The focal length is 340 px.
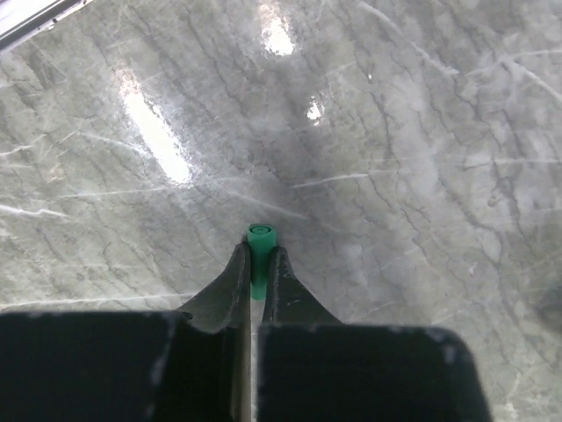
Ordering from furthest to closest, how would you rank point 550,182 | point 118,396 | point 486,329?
1. point 486,329
2. point 550,182
3. point 118,396

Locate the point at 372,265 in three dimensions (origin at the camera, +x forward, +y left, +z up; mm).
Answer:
(156, -42, -24)

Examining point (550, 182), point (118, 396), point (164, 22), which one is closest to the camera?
point (118, 396)

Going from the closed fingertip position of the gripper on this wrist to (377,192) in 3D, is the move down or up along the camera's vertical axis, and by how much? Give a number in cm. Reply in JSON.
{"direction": "up", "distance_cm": 2.7}

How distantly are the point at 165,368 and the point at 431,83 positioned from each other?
13.5 centimetres

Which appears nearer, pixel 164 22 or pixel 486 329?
pixel 164 22

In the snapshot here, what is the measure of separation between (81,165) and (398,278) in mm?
145

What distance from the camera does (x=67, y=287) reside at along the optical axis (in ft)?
0.516

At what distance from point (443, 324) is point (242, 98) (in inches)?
5.59

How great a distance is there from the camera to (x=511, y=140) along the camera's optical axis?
0.453 feet

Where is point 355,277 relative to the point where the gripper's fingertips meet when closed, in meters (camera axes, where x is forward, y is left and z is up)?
(0.009, -0.041, -0.012)

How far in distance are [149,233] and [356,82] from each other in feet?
0.344

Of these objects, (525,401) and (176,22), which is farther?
(525,401)

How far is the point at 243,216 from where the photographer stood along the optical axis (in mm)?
147

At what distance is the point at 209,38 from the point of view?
123 mm

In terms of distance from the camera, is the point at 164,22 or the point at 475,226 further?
the point at 475,226

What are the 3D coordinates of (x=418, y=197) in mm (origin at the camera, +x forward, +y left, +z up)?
(146, -59, 7)

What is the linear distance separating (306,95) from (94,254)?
0.373ft

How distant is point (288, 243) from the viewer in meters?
0.152

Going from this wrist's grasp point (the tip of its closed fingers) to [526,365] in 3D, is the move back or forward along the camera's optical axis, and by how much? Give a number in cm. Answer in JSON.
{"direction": "forward", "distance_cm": 2.9}

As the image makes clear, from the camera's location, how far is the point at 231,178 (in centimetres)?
14.1

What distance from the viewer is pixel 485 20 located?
12.3 cm

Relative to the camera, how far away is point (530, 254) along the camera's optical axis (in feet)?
0.512

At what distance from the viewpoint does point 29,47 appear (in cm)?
12.3

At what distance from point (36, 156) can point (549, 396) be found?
0.912 ft

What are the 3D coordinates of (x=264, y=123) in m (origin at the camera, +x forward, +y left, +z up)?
(0.134, 0.006, 0.035)

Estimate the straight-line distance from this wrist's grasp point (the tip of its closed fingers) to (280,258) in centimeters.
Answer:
2.5
